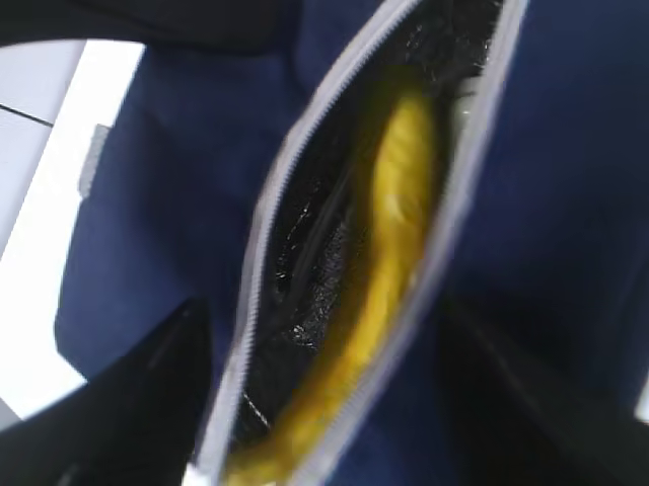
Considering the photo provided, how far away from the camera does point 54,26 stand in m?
0.116

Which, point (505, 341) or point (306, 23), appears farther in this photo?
point (306, 23)

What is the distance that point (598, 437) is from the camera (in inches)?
2.55

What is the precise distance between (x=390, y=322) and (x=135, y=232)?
7.0 cm

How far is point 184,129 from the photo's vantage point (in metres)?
0.137

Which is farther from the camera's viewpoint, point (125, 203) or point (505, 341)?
point (125, 203)

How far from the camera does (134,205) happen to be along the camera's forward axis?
132 mm

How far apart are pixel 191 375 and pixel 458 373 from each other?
0.176ft

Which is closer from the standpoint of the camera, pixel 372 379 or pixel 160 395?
pixel 160 395

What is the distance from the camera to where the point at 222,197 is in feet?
0.455

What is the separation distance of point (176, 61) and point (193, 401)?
0.088m

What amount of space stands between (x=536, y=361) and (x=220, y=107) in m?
0.101

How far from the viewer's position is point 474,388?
0.092 metres

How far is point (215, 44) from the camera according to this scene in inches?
5.22

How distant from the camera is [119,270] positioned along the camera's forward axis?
0.433 ft

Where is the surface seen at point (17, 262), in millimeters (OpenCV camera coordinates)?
(-350, 44, 569)

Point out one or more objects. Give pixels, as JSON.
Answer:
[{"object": "banana", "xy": [390, 274]}]

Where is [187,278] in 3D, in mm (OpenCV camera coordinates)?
(-37, 14, 132)
